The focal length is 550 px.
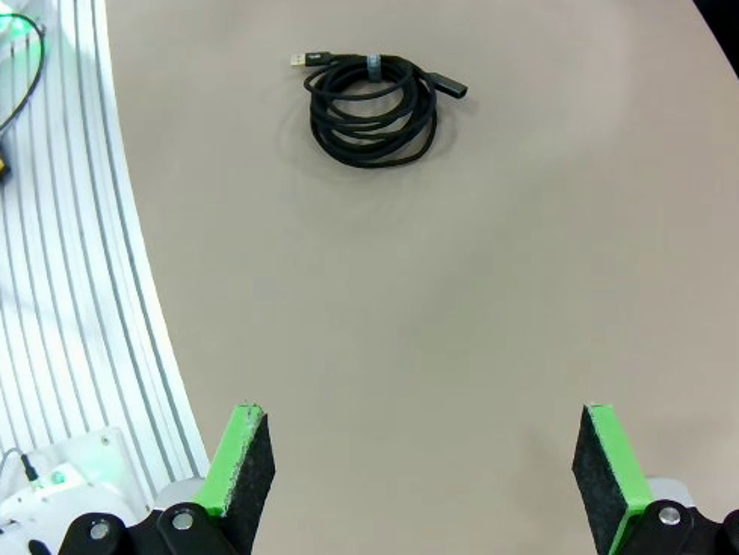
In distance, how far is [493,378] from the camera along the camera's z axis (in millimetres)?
420

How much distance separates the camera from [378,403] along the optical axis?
0.422m

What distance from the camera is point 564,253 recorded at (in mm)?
433

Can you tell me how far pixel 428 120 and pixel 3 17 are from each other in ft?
2.295

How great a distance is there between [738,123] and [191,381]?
0.560m

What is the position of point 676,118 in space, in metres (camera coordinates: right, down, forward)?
(0.285, -0.150, 0.447)

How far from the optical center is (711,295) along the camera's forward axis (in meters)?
0.420

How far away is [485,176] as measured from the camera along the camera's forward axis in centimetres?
44.6

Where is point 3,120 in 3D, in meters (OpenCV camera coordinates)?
(-0.528, -0.226, 0.651)

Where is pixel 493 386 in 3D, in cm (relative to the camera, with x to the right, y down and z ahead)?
(9.6, 8.5, 41.9)

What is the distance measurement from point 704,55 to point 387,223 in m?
0.372

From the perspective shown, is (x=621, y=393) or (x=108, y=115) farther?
(x=108, y=115)

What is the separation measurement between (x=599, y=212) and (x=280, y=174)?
27.0cm

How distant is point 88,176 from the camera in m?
0.625

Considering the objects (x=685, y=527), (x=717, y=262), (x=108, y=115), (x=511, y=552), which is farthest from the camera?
(x=108, y=115)

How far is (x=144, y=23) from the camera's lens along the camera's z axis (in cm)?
49.2

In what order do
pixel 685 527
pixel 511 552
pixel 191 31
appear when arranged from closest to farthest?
pixel 685 527
pixel 511 552
pixel 191 31

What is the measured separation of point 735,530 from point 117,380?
0.619m

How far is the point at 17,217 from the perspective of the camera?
2.050 ft

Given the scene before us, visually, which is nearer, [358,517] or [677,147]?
[358,517]

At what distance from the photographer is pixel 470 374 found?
0.422 meters

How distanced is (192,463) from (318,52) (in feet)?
1.447
